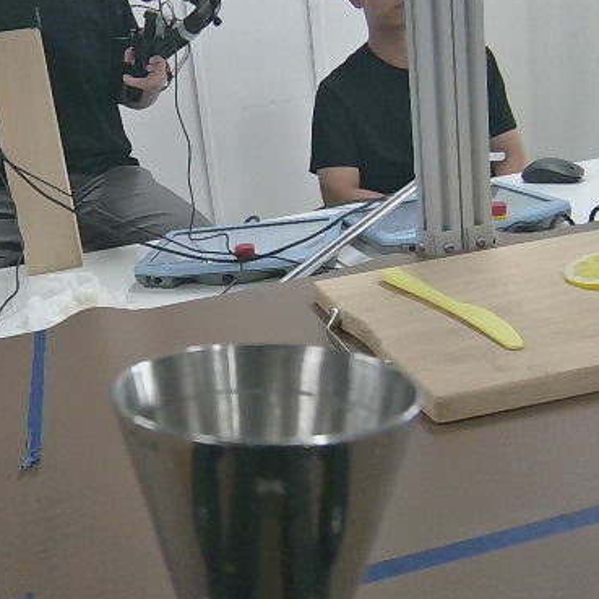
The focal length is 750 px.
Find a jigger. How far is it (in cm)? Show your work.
Location: (265, 486)
Edge pixels: (142, 491), (390, 491)
Size in pixels = 390 - 142 = 248 px
Actual size ≈ 5.0 cm
Distance from the camera = focal length × actual size / size in pixels = 750 × 5.0 / 248 = 15.1 cm
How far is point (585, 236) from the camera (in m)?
0.661
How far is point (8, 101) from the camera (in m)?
1.208
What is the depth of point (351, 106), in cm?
177.1
